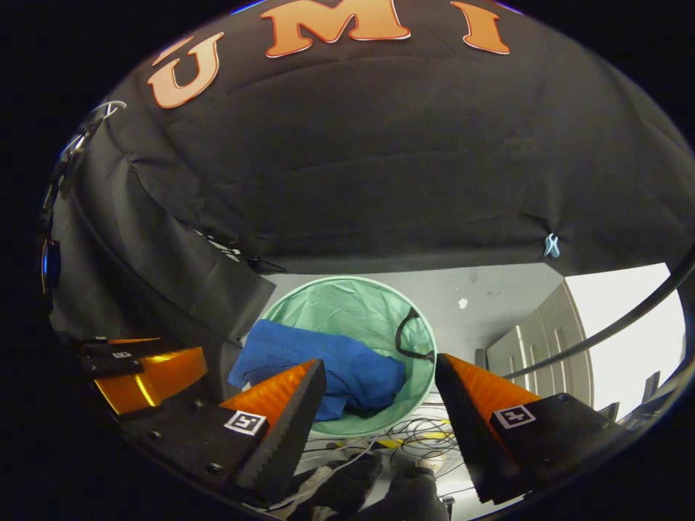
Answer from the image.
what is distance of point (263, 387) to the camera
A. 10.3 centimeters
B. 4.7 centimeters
A
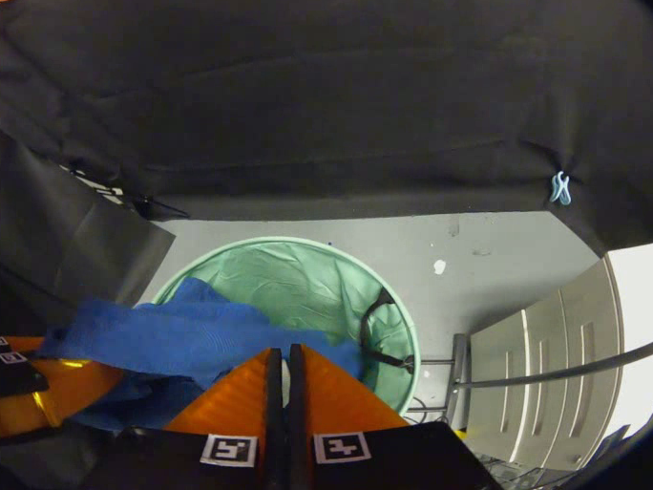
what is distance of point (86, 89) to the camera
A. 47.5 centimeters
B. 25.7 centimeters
A
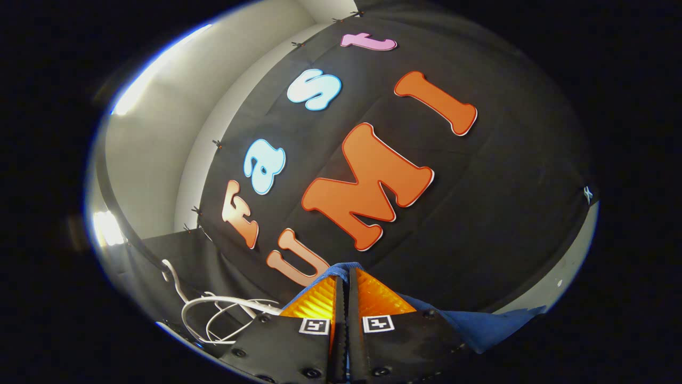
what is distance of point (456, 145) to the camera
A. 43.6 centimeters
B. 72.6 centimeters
A
